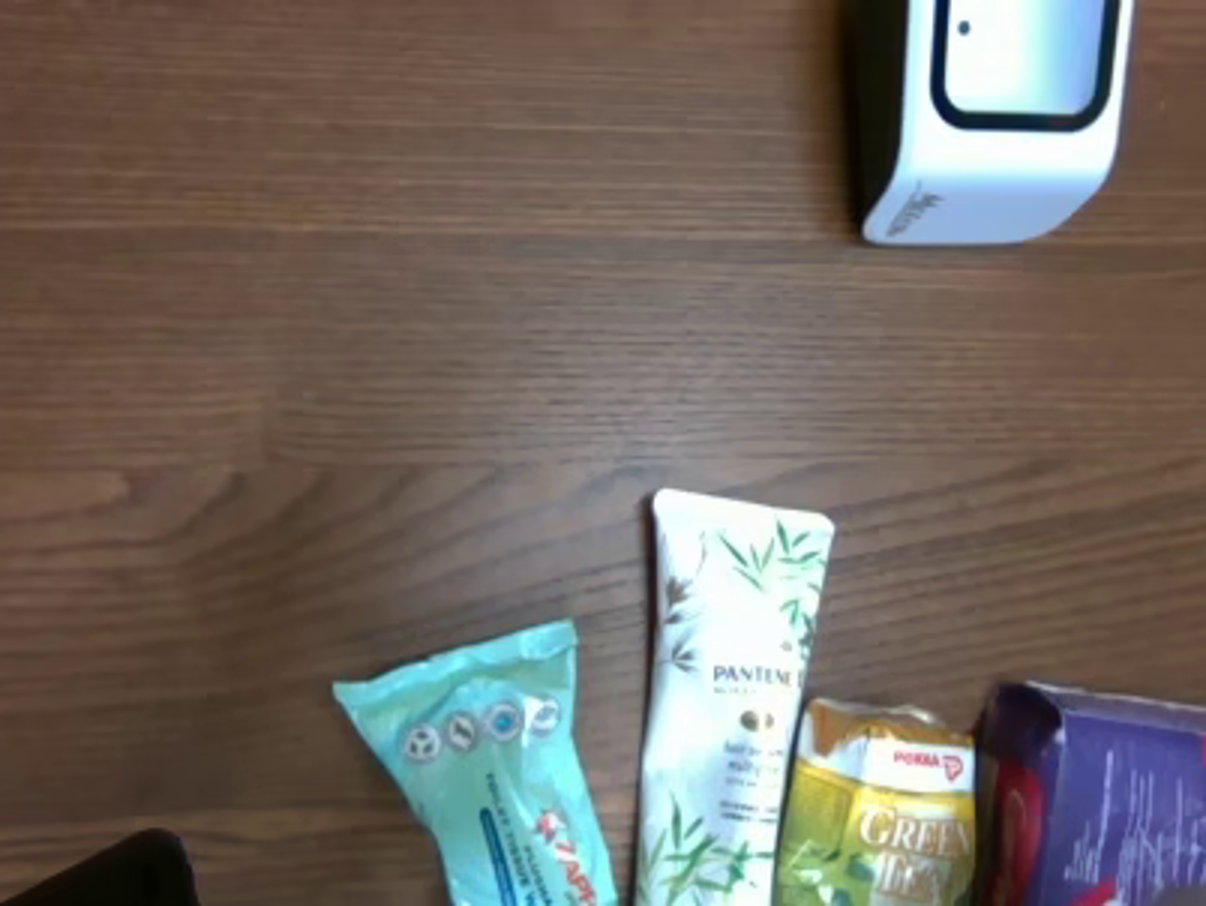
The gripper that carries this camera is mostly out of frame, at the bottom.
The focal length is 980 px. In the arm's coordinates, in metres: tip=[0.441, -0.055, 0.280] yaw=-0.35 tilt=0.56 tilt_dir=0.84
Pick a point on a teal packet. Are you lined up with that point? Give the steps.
Teal packet: at (463, 718)
Going straight down, the gripper lands at: (522, 677)
Offset right in the picture ~ -0.020 m
Offset up in the picture ~ -0.014 m
Picture right, in the arm's axes = (cos(yaw), sin(yaw)) = (cos(-0.35), sin(-0.35)) = (0.939, -0.343)
Picture up, in the arm's axes = (-sin(yaw), cos(yaw)) = (0.343, 0.939)
Move = offset right * picture right + offset up * picture up = -0.020 * (0.939, -0.343) + (-0.014) * (0.343, 0.939) = (-0.024, -0.006) m
Goal = tip + move = (0.441, -0.055) + (-0.024, -0.006) = (0.417, -0.061) m
Distance to move = sqrt((-0.024)**2 + (-0.006)**2) = 0.025 m
Lined up (within 0.02 m)? 0.025 >= 0.02, so no
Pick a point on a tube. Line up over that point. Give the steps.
Tube: at (736, 550)
Going straight down, the gripper lands at: (522, 677)
Offset right in the picture ~ 0.081 m
Offset up in the picture ~ 0.048 m
Picture right, in the arm's axes = (cos(yaw), sin(yaw)) = (cos(-0.35), sin(-0.35)) = (0.939, -0.343)
Picture up, in the arm's axes = (-sin(yaw), cos(yaw)) = (0.343, 0.939)
Move = offset right * picture right + offset up * picture up = 0.081 * (0.939, -0.343) + 0.048 * (0.343, 0.939) = (0.093, 0.017) m
Goal = tip + move = (0.441, -0.055) + (0.093, 0.017) = (0.534, -0.038) m
Distance to move = sqrt(0.093**2 + 0.017**2) = 0.095 m
Already lined up (within 0.02 m)? 0.095 >= 0.02, so no
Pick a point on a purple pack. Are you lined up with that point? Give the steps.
Purple pack: at (1129, 784)
Going straight down, the gripper lands at: (522, 677)
Offset right in the picture ~ 0.224 m
Offset up in the picture ~ -0.040 m
Picture right, in the arm's axes = (cos(yaw), sin(yaw)) = (cos(-0.35), sin(-0.35)) = (0.939, -0.343)
Picture up, in the arm's axes = (-sin(yaw), cos(yaw)) = (0.343, 0.939)
Move = offset right * picture right + offset up * picture up = 0.224 * (0.939, -0.343) + (-0.040) * (0.343, 0.939) = (0.197, -0.114) m
Goal = tip + move = (0.441, -0.055) + (0.197, -0.114) = (0.638, -0.169) m
Distance to move = sqrt(0.197**2 + (-0.114)**2) = 0.228 m
Lined up (within 0.02 m)? 0.228 >= 0.02, so no
